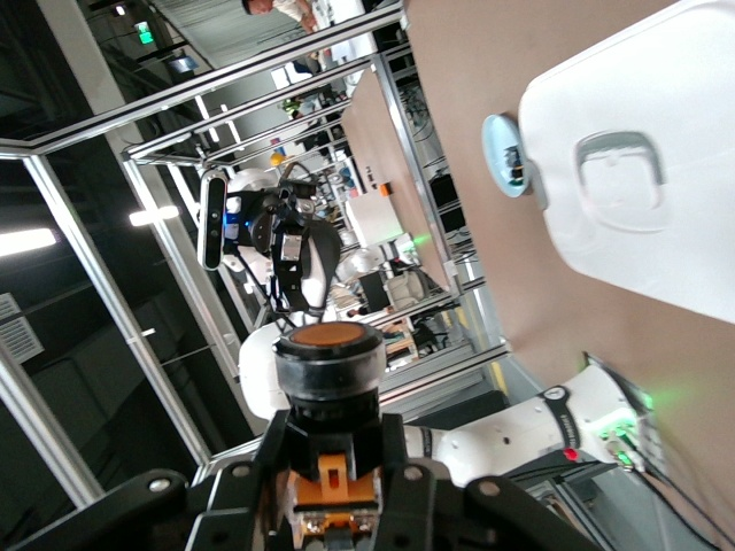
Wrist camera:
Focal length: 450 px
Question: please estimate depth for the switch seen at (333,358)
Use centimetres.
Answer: 13.3 centimetres

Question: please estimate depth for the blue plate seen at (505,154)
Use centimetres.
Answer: 96.3 centimetres

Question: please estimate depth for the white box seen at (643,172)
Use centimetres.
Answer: 37.2 centimetres

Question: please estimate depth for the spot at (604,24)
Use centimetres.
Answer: 56.4 centimetres

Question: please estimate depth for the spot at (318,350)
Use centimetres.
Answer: 13.6 centimetres

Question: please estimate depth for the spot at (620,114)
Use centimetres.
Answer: 37.1 centimetres

